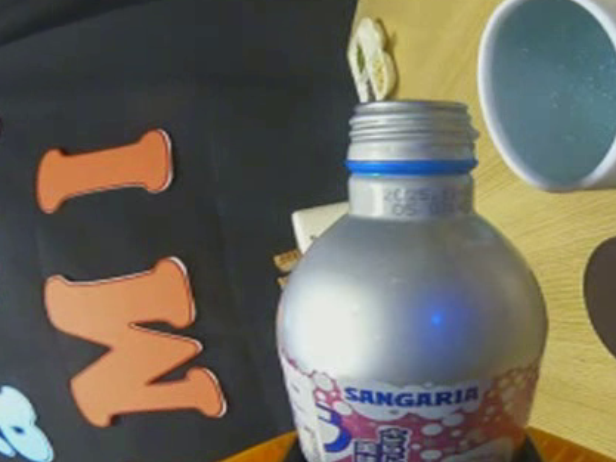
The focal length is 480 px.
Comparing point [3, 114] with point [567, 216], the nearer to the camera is point [567, 216].
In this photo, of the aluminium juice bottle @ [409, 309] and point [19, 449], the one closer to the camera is the aluminium juice bottle @ [409, 309].
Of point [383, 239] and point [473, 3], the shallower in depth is point [383, 239].
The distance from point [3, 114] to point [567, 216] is 91.6 centimetres.
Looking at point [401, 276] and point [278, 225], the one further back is point [278, 225].
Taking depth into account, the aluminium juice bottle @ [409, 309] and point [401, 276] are 0.7 centimetres apart.
